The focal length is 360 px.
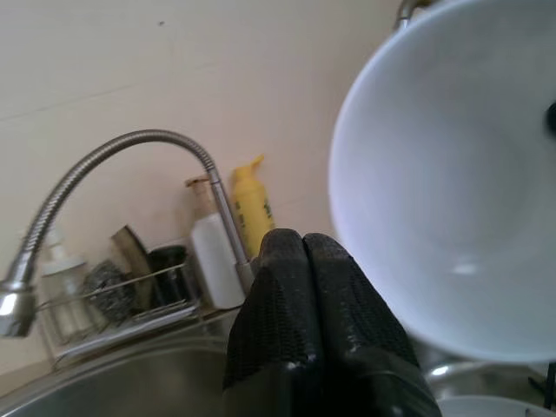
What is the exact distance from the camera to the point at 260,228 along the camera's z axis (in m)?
0.508

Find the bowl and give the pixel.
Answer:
(452, 174)

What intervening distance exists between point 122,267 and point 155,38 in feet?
1.106

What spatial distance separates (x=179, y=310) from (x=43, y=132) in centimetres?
31.4

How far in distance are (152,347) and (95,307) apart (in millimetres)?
93

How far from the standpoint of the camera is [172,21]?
530 mm

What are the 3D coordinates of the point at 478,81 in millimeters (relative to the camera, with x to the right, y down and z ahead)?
(75, -48, 133)

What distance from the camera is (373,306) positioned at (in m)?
0.064

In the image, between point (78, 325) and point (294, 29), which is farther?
point (294, 29)

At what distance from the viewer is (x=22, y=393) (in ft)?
1.306

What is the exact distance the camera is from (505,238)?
0.466 ft

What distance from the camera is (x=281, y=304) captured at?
0.062 metres

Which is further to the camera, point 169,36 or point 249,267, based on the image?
point 169,36

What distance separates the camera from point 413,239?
14.8cm

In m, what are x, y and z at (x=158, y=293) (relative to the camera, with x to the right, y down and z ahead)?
(-0.162, 0.113, 0.467)

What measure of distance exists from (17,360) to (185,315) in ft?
0.814

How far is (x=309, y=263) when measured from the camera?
76 millimetres

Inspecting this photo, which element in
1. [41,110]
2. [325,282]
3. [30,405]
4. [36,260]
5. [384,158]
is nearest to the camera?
[325,282]
